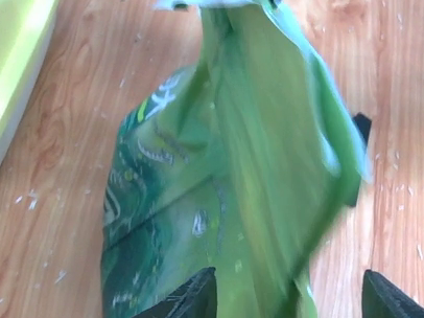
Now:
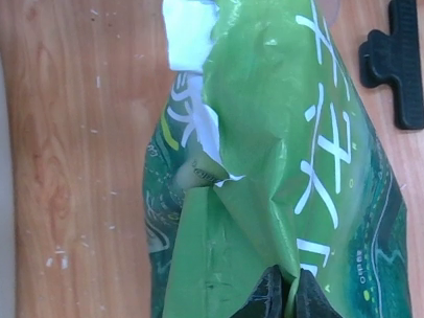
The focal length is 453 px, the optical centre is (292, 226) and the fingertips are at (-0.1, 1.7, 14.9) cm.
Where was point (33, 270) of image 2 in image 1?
[1, 201]
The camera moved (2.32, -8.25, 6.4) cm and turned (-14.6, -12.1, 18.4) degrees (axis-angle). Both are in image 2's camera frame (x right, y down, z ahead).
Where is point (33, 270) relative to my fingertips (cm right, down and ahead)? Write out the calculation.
Same point in image 1: (1, 201)
Lens distortion: small
With the camera's turn undone = (1, 201) rotated by (14.6, 12.1, -18.4) degrees = (105, 165)
Shift in y = 165 - 270 = -105 px
Pixels from centre = 165 - 226 = -61 px
Depth = (focal length * move down - pixels from centre * move ahead) / shift = (453 * (-8.25) - (-61) * 6.4) / (-105) = (-3737.25 - (-390.4)) / (-105) = -3346.85 / (-105) = 31.9 cm
Right of the camera ~ -18.4 cm
Down from the camera ~ 3.1 cm
Offset = (right, down, depth) - fingertips = (-18.4, 3.1, 31.9) - (-0.1, 1.7, 14.9) = (-18.3, 1.4, 17.0) cm
Is that point where the fingertips would close? no
